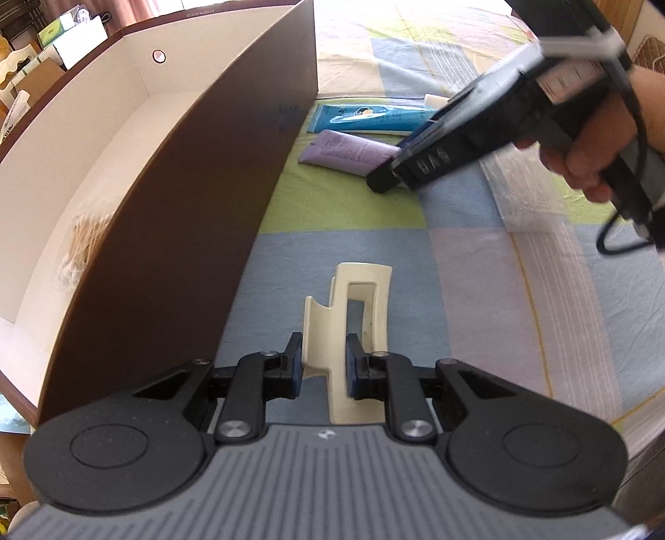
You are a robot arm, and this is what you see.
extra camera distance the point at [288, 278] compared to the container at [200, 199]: 7 cm
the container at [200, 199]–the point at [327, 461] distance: 12 cm
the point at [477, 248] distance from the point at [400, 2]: 61 cm
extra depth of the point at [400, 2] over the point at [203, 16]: 25 cm
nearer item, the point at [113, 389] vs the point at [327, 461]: The point at [327, 461]
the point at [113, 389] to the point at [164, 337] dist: 4 cm
